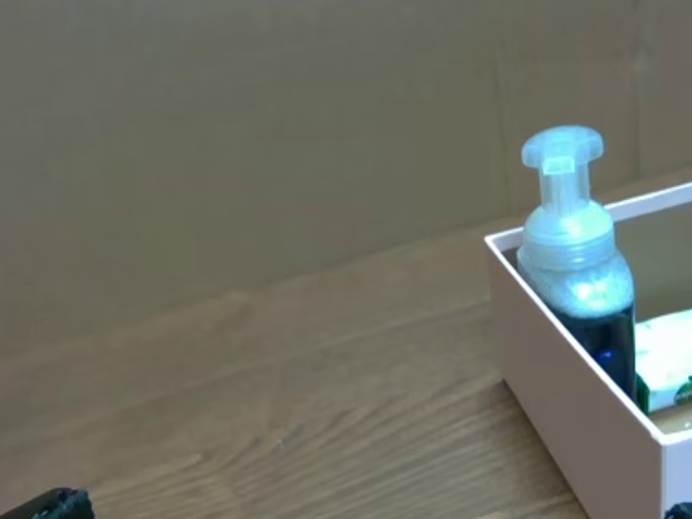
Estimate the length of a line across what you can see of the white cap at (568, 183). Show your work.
Physical span: about 6.4 cm
Edge pixels: (568, 127), (568, 268)
Span in pixels = 268 - 127 = 141 px
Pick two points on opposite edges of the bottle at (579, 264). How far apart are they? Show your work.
Physical span: about 4.6 cm
Edge pixels: (524, 277), (621, 256)
Span in pixels = sqrt((621 - 524)^2 + (277 - 256)^2) = 99 px
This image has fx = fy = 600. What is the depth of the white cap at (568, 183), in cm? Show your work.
Distance from the camera = focal length * physical span / span in pixels = 600 * 6.4 / 141 = 27.2 cm
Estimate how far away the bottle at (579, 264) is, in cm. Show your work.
Distance from the camera = focal length * physical span / span in pixels = 600 * 4.6 / 99 = 27.9 cm
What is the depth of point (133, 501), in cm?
37.2
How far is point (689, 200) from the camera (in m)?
0.35
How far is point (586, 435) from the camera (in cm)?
25.5
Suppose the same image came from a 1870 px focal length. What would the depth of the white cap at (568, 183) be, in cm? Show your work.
Distance from the camera = focal length * physical span / span in pixels = 1870 * 6.4 / 141 = 84.9 cm
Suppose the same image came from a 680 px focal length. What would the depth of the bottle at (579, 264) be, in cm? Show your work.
Distance from the camera = focal length * physical span / span in pixels = 680 * 4.6 / 99 = 31.6 cm
